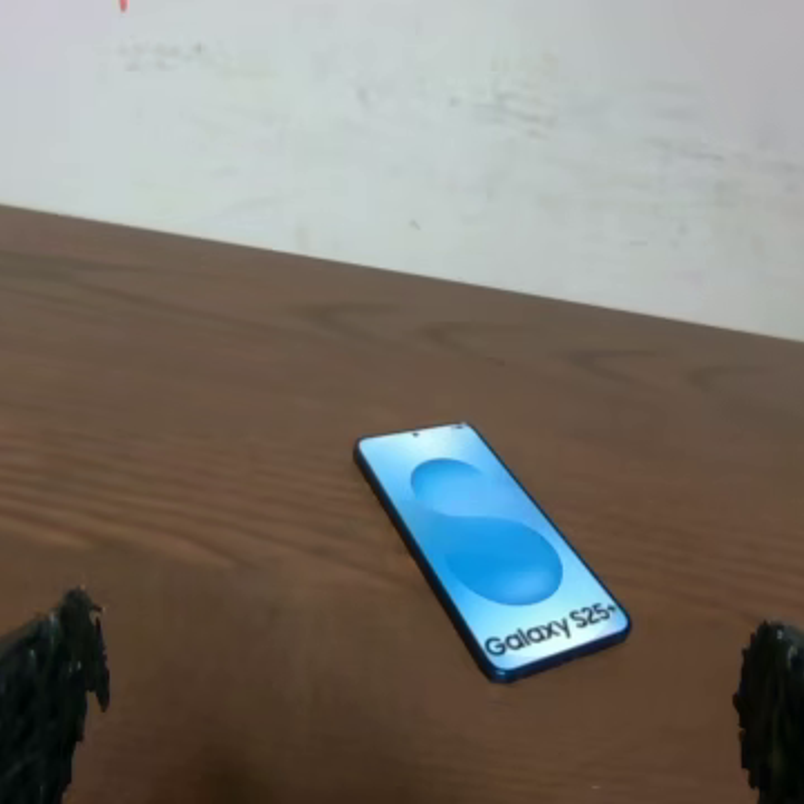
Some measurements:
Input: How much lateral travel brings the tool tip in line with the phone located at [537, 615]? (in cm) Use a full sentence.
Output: The lateral offset of the phone located at [537, 615] from the gripper fingertips is 5.1 cm right.
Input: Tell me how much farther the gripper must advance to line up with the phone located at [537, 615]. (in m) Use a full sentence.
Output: The axial distance from the jaws to the phone located at [537, 615] is 0.170 m.
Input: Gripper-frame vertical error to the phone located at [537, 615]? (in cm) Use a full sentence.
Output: The TCP, moving up or down in the gripper's own frame to center on the phone located at [537, 615], needs to go 14.8 cm down.
